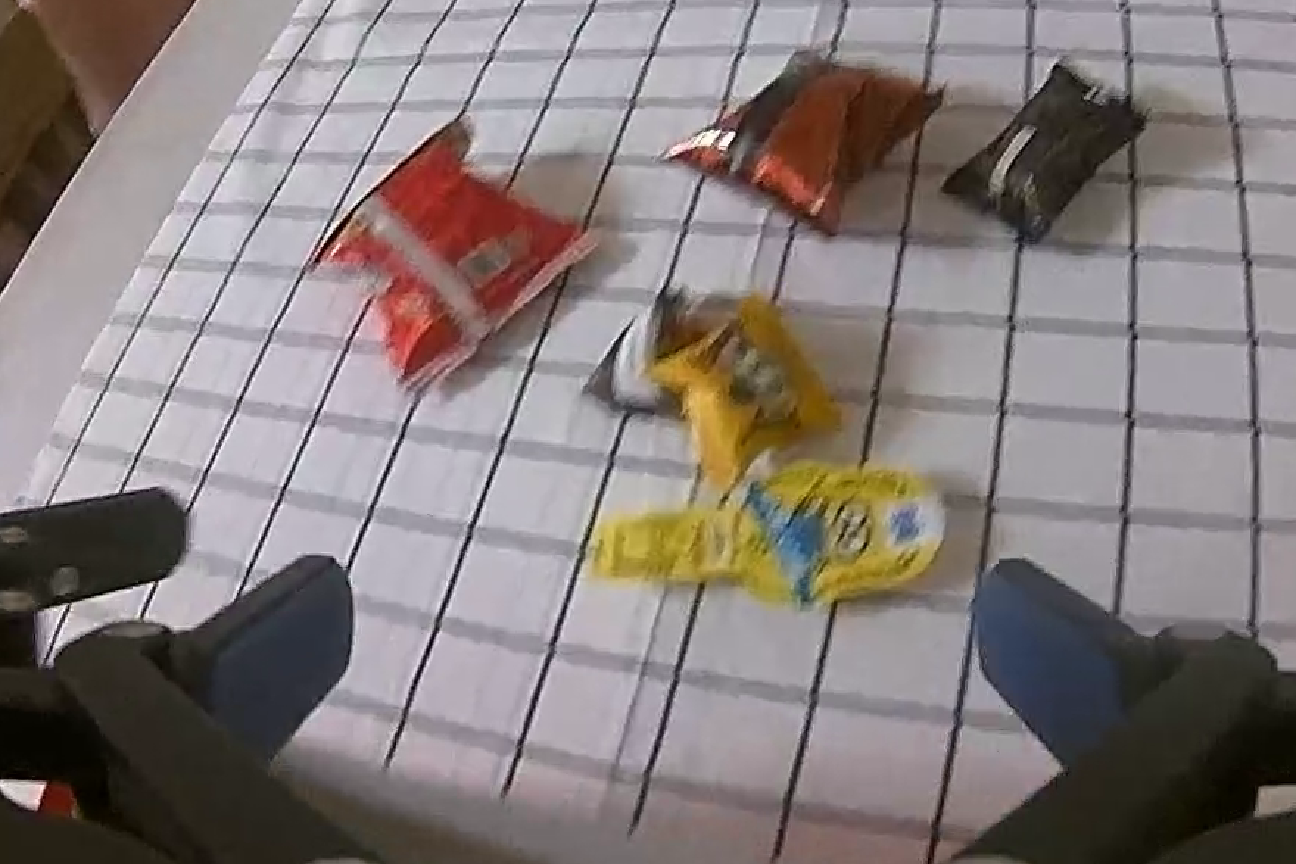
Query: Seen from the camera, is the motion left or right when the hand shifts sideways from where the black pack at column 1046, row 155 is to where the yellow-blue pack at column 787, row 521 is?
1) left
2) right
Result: 1
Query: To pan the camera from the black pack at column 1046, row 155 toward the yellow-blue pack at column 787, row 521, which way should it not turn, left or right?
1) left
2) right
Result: 2
